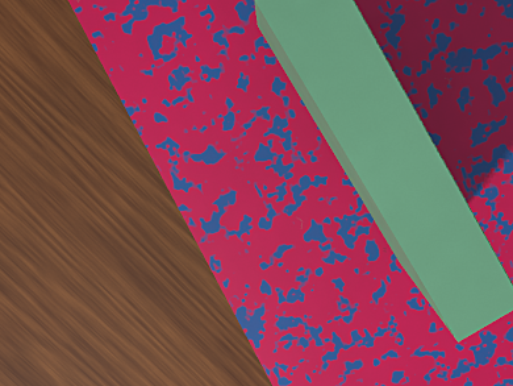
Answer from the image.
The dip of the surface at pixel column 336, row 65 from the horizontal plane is 0°.
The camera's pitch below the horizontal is 80°.
